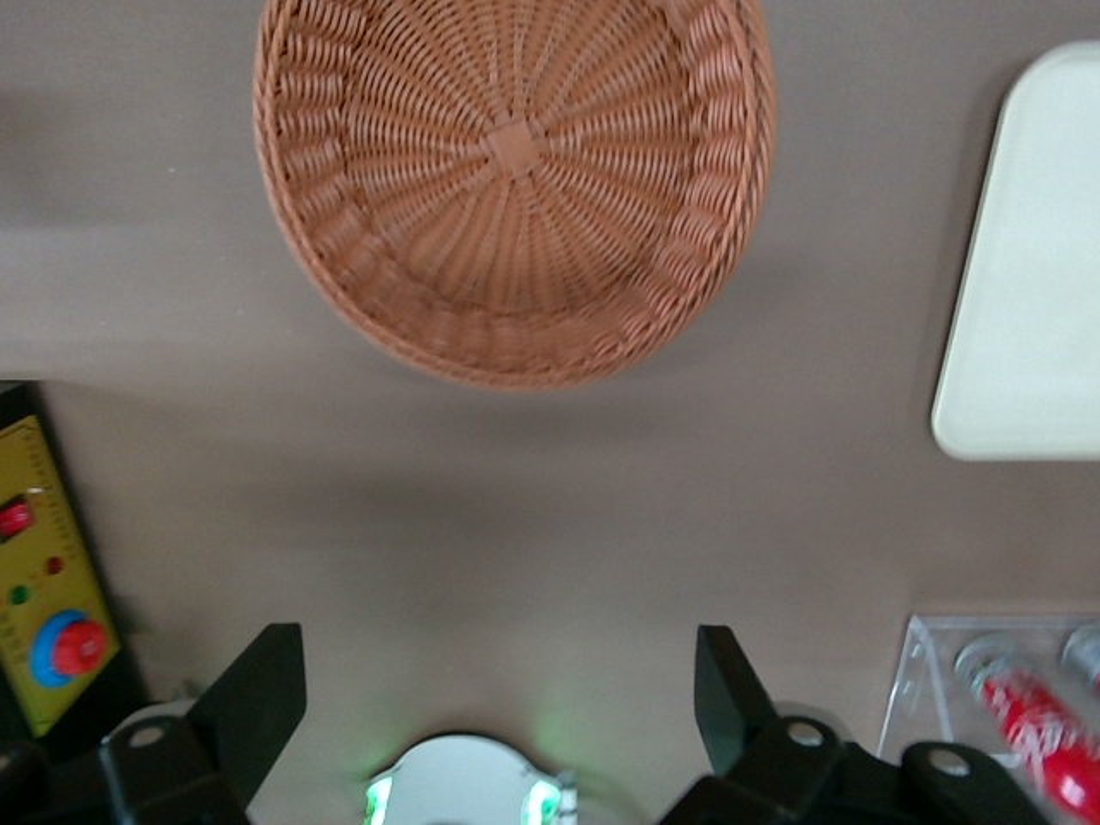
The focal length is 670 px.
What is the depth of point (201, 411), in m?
0.512
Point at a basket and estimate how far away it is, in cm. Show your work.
Position in the image: (518, 184)
Edge pixels: (268, 194), (762, 194)
Span in pixels = 762 - 268 = 494 px
Actual span ≈ 28.7 cm
Distance = focal length · actual span / span in pixels = 670 · 28.7 / 494 = 38.9 cm
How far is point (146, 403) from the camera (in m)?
0.510
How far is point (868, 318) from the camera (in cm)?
46.2
